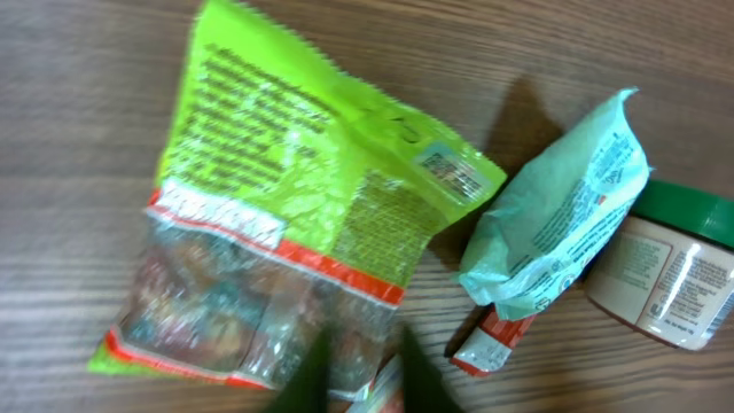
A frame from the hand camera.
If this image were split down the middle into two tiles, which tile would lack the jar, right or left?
left
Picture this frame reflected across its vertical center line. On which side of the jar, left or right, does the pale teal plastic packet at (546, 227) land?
right
